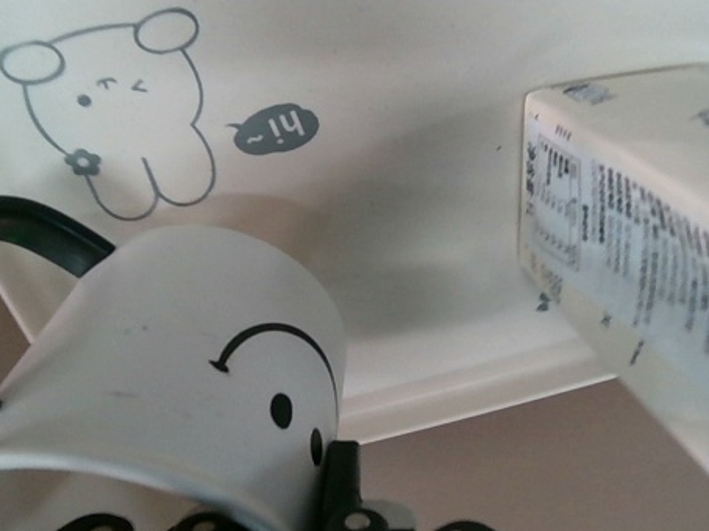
Distance of the white smiley cup located at <164, 367> from the lens in cm? No need to be exact. Return JSON.
Answer:
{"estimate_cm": 13}
How much further from the camera does the tray located at <367, 71> appear to be than the milk located at <678, 305> in cm? No need to be exact. Return JSON.
Answer:
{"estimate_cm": 4}
Find the distance between the tray located at <367, 71> and the milk located at <678, 305>. (in cm) No need to be exact. Return JSON.
Answer:
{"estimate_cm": 11}
I'd like to know the distance between the white smiley cup located at <164, 367> and the surface at <478, 149>. (in cm) No need to be exact. Return JSON.
Answer:
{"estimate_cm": 14}
how much farther is the surface at <27, 57> compared to the surface at <694, 286>
(in cm) No need to be exact. Return JSON.
Answer:
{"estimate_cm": 3}
Distance of the surface at <463, 255> from the lens in cm? No need to be exact. Return JSON.
Answer:
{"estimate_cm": 24}
The surface at <394, 97>: less than 8 cm from camera? Return JSON.
Answer:
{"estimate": false}
